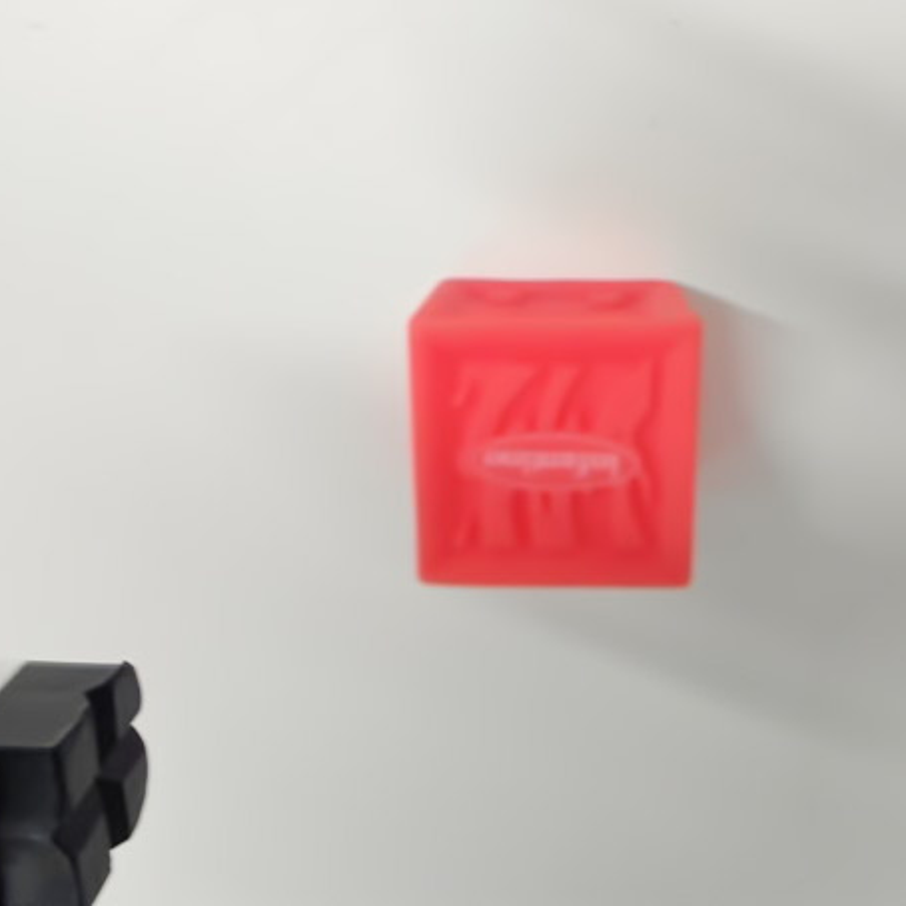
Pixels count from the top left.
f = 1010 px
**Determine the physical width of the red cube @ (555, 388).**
5 cm

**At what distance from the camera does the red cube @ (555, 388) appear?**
19 cm

